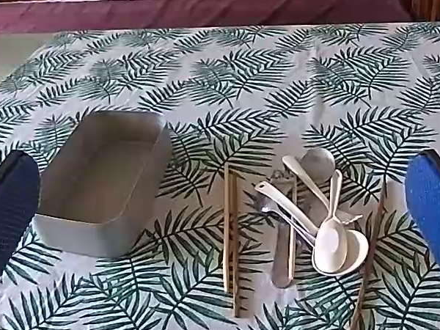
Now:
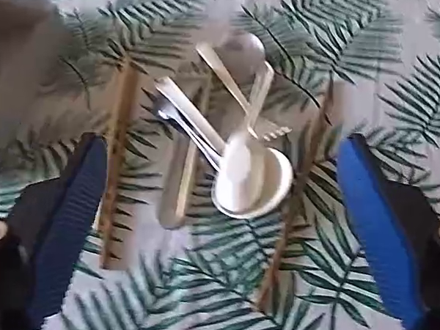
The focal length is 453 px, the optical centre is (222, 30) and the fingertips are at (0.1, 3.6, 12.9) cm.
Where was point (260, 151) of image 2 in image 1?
[343, 232]
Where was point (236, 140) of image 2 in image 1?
[325, 225]
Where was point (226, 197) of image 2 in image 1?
[323, 263]
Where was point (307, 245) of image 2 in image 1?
[379, 292]
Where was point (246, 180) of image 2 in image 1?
[336, 251]
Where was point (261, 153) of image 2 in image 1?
[344, 233]
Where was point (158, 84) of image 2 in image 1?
[257, 187]
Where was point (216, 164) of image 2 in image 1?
[311, 242]
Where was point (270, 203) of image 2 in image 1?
[353, 266]
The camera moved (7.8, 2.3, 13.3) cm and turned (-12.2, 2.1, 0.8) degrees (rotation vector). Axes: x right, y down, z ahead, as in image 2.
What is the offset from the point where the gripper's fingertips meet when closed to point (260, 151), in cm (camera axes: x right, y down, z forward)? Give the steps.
Same point in image 1: (343, 232)
Lens distortion: too large to triangulate
Depth by eye ≈ 29.7 cm
Right of the camera ≈ 2.6 cm
Down from the camera ≈ 8.1 cm
From the fingertips = (right, down, depth) - fingertips = (2.6, 8.1, 29.7) - (0.1, 3.6, 12.9) = (2.5, 4.5, 16.8) cm
Is that point where the fingertips would close? no
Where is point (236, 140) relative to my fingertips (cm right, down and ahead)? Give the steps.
Same point in image 1: (325, 225)
Lens distortion: too large to triangulate
Depth by eye ≈ 30.8 cm
Right of the camera = (x - centre x) × depth / focal length = (236 - 222) × 30.8 / 453 = 1.0 cm
Down from the camera = (y - centre y) × depth / focal length = (140 - 30) × 30.8 / 453 = 7.5 cm
From the fingertips = (right, down, depth) - fingertips = (1.0, 7.5, 30.8) - (0.1, 3.6, 12.9) = (0.9, 3.9, 17.9) cm
Is that point where the fingertips would close? no
